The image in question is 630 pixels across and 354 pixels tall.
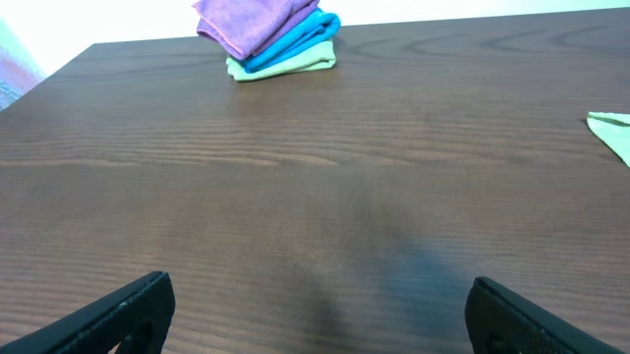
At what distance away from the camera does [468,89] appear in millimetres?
385

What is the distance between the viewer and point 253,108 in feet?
1.334

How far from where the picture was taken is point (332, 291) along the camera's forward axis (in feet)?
0.759

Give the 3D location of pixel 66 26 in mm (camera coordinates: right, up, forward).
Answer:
(-499, 301, 628)

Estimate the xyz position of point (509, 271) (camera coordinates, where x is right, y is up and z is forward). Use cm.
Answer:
(13.7, -6.7, 22.6)

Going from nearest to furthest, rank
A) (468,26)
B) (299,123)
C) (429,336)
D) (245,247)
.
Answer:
(429,336)
(245,247)
(299,123)
(468,26)

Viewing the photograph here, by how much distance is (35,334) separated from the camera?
0.192 feet

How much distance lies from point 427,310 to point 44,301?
0.960ft

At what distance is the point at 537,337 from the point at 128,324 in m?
0.091

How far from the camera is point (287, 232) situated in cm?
27.1

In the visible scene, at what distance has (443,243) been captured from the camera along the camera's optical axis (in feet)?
0.814

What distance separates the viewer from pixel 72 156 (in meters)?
0.378

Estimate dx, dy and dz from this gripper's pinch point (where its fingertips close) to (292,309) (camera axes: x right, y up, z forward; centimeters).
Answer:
(-1.6, -5.9, 13.0)

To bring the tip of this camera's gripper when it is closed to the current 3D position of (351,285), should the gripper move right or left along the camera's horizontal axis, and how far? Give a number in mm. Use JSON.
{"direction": "right", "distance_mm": 26}

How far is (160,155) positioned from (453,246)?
1.032ft

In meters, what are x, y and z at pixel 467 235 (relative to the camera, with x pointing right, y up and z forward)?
(0.118, -0.045, 0.250)

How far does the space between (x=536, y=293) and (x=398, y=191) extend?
125mm

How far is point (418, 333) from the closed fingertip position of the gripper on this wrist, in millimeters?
145

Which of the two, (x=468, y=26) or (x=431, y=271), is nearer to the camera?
(x=431, y=271)

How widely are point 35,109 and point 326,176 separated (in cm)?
46.6

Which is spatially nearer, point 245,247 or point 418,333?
point 418,333

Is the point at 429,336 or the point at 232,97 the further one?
the point at 232,97

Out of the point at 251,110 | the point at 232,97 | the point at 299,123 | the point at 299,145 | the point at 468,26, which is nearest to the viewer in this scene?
the point at 299,145

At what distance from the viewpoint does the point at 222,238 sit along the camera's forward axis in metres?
0.273

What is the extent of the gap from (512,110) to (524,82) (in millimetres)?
65

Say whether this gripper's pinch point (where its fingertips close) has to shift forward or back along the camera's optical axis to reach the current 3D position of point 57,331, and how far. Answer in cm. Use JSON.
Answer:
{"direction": "back", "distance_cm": 3.6}

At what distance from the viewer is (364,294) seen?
0.227m
